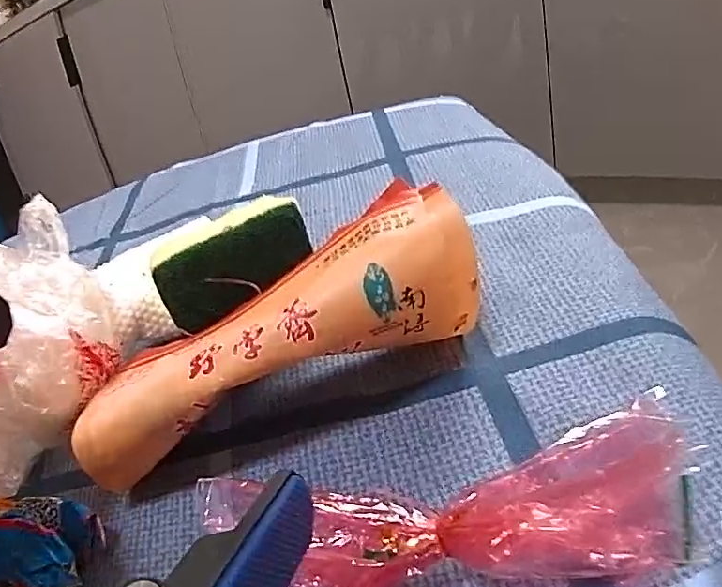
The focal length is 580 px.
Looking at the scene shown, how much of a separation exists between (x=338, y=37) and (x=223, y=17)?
0.29m

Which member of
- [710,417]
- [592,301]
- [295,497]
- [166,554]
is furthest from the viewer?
[592,301]

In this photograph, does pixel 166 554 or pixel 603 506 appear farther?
pixel 166 554

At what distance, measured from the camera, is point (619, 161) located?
108.3 cm

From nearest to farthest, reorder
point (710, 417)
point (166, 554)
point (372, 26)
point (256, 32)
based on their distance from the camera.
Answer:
point (710, 417), point (166, 554), point (372, 26), point (256, 32)

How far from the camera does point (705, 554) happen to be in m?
0.12

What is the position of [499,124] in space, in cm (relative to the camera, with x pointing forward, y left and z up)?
(112.8, -27.0, 34.9)

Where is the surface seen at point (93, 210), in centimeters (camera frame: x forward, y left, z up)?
(45.4, 23.2, 7.1)

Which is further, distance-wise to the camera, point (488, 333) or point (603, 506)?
point (488, 333)

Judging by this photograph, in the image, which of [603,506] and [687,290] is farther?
[687,290]

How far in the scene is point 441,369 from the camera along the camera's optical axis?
0.21 metres

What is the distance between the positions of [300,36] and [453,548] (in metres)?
1.20

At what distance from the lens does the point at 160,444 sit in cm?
18.7

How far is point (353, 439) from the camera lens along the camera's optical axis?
0.20 meters

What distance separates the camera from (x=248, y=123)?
1.34 meters

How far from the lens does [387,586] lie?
135 millimetres

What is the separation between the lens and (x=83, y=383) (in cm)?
19.7

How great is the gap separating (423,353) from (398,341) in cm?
3.0

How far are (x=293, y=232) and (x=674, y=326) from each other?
0.523 ft

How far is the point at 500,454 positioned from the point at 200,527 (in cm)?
10.6

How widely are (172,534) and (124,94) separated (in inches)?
58.17

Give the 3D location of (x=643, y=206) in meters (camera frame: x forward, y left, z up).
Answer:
(1.128, -0.596, 0.195)

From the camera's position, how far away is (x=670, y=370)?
0.583 feet
